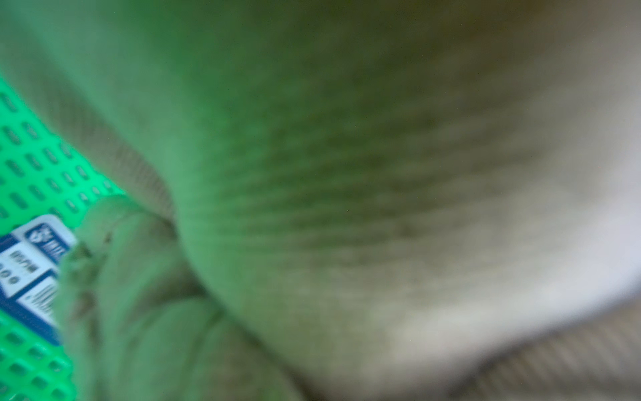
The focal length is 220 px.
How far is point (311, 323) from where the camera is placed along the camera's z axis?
56 mm

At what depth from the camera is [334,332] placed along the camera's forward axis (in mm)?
56
